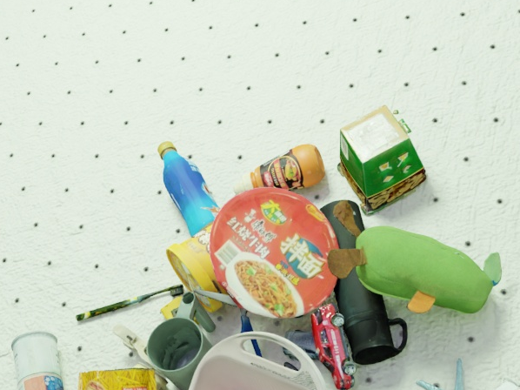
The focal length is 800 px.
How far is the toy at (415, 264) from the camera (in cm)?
108.2
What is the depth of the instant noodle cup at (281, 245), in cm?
112.7
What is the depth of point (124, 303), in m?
1.27
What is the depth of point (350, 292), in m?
1.12
